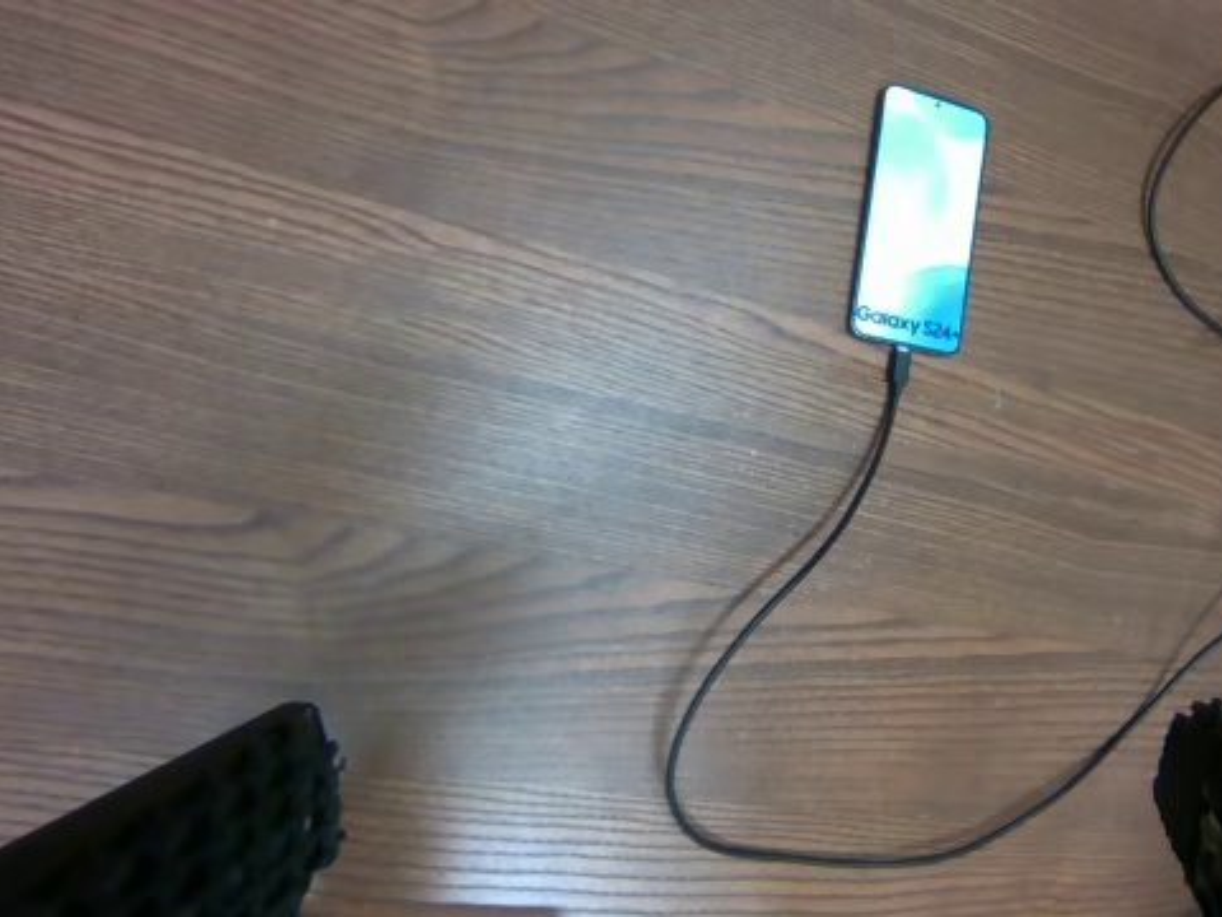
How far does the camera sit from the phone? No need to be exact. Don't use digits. fifty centimetres
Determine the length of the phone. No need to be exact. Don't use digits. fifteen centimetres
